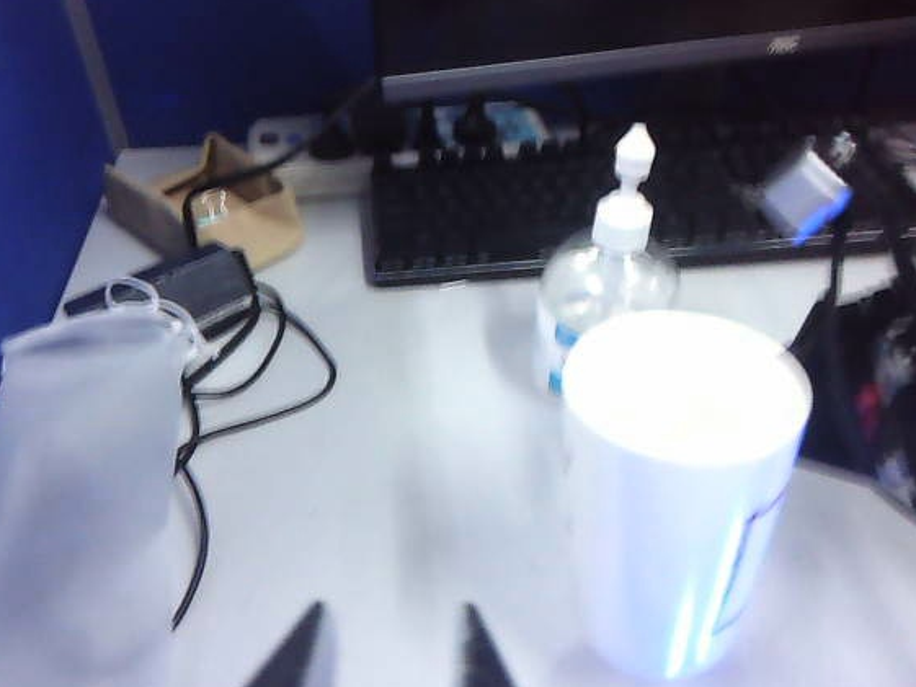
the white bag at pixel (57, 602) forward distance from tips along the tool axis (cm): 17.2
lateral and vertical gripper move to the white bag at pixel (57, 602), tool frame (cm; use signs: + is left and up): +18.2, -20.4
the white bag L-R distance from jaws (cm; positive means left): +18.2
